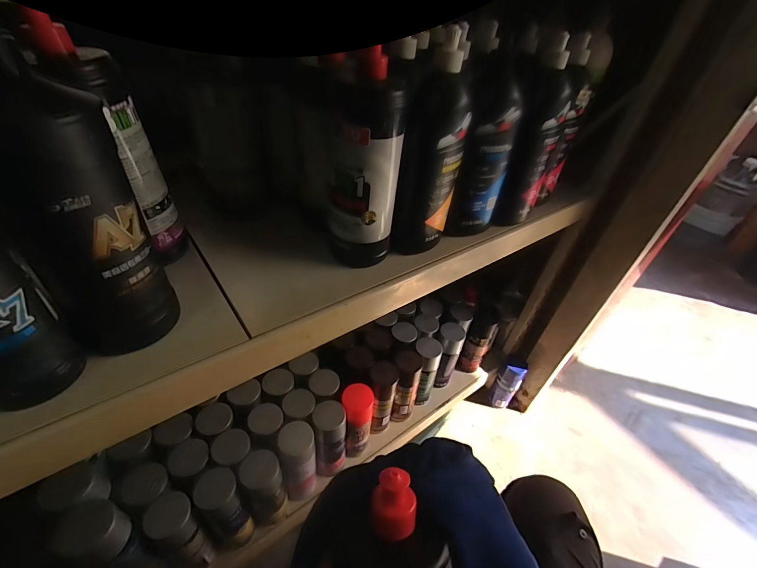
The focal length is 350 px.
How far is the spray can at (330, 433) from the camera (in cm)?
70.3
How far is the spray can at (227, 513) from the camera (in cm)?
59.7
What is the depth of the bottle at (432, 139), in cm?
43.1
